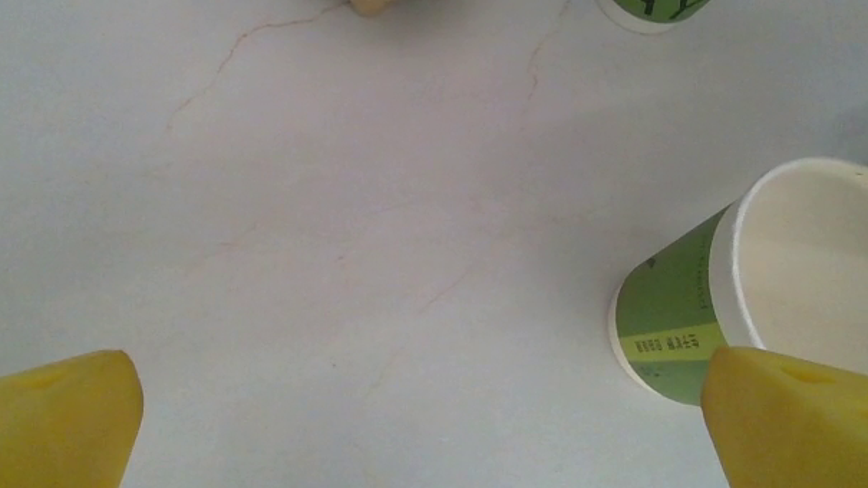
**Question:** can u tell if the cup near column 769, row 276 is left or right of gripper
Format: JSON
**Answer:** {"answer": "right"}

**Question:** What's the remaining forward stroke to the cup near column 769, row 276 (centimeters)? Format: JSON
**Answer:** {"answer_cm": 11.6}

